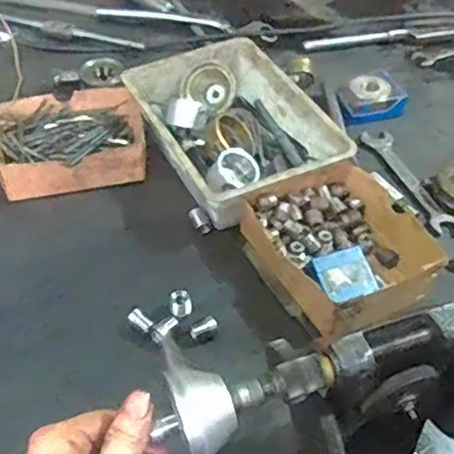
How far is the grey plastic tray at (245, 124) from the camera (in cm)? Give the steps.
Edge pixels: (137, 66), (231, 227)
True size ≈ 21.4 cm
Size in pixels = √((231 - 137)² + (227 - 66)²) = 186 px
Focal length ≈ 600 px
Depth = focal length × true size / size in pixels = 600 × 21.4 / 186 = 69.0 cm
